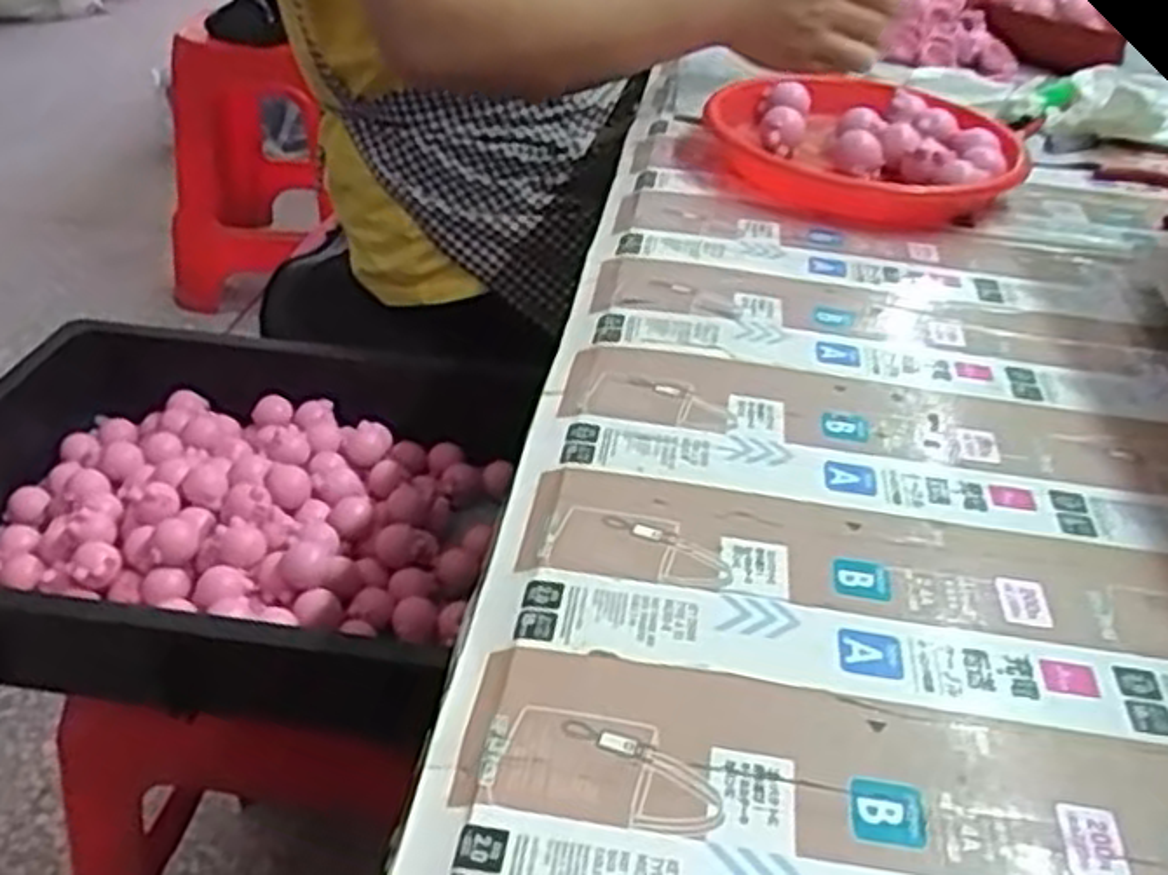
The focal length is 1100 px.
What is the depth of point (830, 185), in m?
0.708
